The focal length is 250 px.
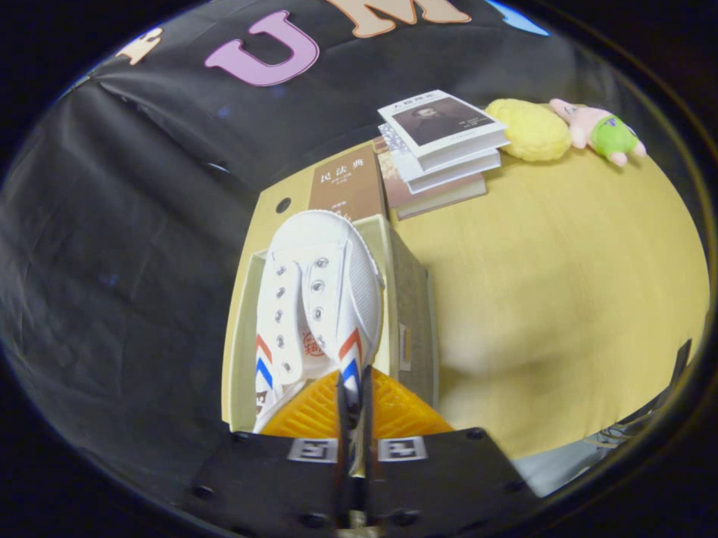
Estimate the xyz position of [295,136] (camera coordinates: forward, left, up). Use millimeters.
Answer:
(716, 216, 521)

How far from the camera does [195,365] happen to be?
62.8 centimetres

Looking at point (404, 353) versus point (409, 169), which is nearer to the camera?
point (404, 353)

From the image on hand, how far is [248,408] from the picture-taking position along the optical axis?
0.234 metres

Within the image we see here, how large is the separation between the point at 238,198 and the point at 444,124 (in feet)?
2.730

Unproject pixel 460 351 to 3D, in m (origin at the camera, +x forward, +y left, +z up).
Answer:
(0.299, -0.138, -0.127)

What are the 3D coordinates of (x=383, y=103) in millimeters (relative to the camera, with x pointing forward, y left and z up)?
(604, -77, 592)

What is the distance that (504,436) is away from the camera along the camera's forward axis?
20.6cm

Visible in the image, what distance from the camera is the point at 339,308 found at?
0.426ft

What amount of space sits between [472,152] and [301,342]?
0.385 metres

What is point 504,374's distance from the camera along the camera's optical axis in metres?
0.254

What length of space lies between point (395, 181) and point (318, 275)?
1.170 feet

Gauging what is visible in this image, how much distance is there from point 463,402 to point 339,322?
262 millimetres

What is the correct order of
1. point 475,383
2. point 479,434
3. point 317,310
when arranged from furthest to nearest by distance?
point 475,383 > point 317,310 > point 479,434

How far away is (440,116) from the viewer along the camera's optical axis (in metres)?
0.355

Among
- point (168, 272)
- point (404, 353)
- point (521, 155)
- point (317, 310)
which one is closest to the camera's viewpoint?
point (317, 310)

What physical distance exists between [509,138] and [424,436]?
0.473 m

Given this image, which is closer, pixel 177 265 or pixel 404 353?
pixel 404 353

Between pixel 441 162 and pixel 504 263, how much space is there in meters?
0.201

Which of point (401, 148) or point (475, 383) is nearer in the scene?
point (475, 383)

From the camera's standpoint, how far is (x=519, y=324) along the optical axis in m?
0.273

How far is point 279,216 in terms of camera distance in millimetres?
661

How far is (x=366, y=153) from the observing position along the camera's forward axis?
20.66 inches
